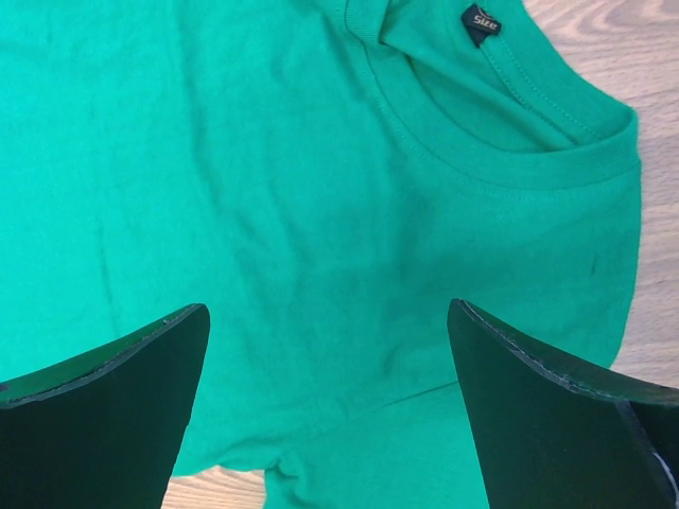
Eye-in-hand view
[request] whether point 142,51 is farther from the viewer than point 439,41
[reply] yes
[request] Tell me the distance between the camera and point 332,257. [inches] Leave out the unit.
[reply] 9.3
[request] Which has the larger depth value, point 186,138 or point 525,282?
[reply] point 186,138
